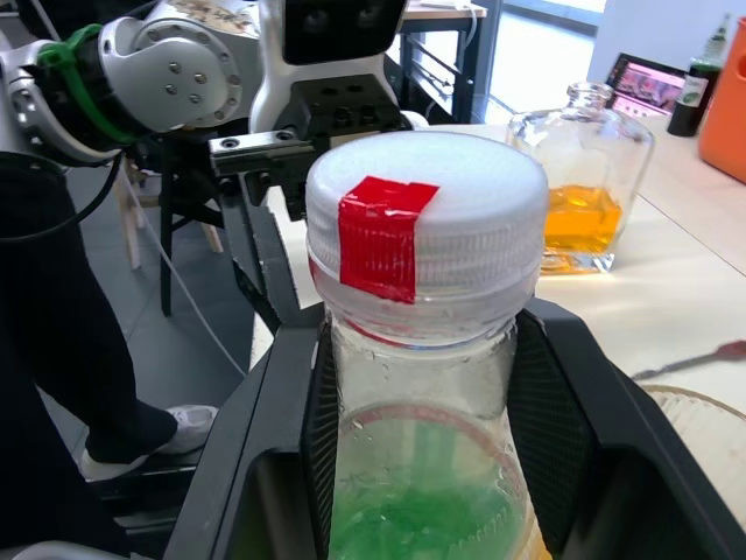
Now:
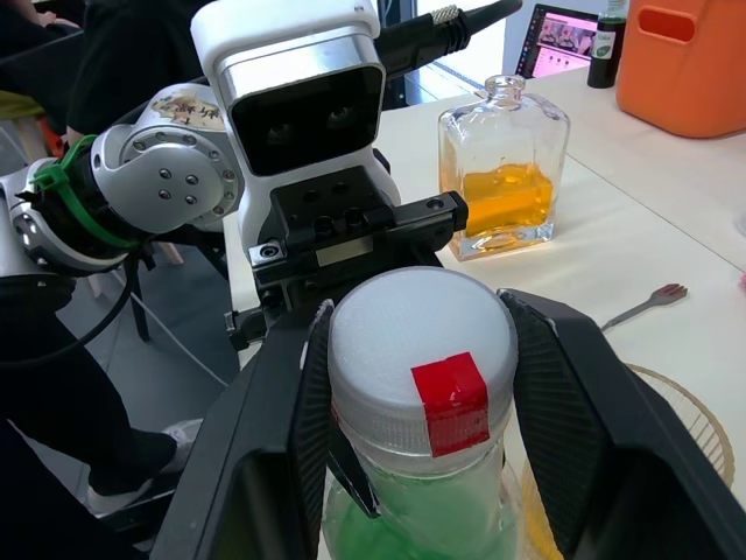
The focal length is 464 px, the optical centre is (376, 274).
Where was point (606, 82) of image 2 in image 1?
[689, 131]
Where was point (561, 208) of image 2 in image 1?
[624, 243]
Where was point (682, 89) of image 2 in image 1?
out of view
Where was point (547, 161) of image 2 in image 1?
[619, 186]
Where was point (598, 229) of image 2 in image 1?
[662, 270]
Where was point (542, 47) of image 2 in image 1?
[619, 96]
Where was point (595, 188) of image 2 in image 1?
[663, 230]
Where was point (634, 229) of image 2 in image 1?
[704, 277]
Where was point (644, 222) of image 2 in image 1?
[715, 272]
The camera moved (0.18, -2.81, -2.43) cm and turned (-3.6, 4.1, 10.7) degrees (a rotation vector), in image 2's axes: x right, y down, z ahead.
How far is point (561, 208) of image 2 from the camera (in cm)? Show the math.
Match in image 1: (624, 243)
Lens distortion: small
With the camera's turn undone = (624, 243) rotated by (3.6, -4.1, -10.7) degrees = (573, 174)
Parallax in y = 174 - 208 = -34 px
Pixels from centre = 174 - 274 = -100 px
Depth = (focal length * move down - pixels from centre * move ahead) / parallax = (464 * (-2.81) - (-100) * (-2.43)) / (-34) = (-1303.84 - 243) / (-34) = -1546.84 / (-34) = 45.5 cm
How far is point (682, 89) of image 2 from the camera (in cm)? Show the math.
Match in image 1: out of view, so can't triangulate
Estimated depth ~ 50.1 cm
